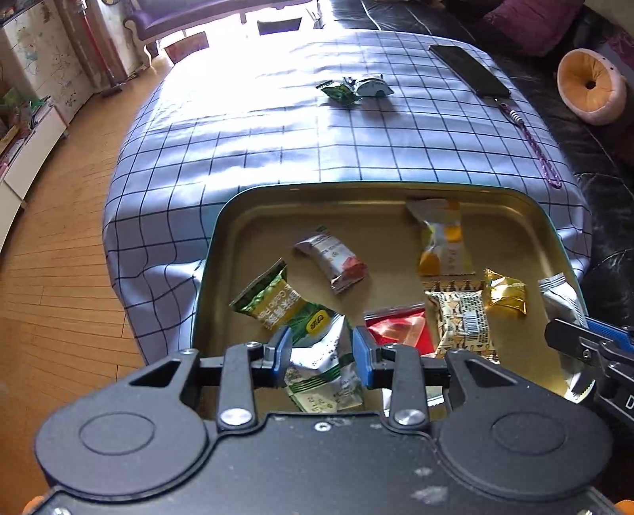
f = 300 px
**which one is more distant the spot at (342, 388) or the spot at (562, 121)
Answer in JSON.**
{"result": "spot at (562, 121)"}

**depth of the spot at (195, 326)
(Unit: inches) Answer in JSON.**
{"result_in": 7.6}

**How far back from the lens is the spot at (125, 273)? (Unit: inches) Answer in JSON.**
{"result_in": 11.3}

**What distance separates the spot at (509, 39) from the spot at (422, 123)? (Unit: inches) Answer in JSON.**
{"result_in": 64.9}

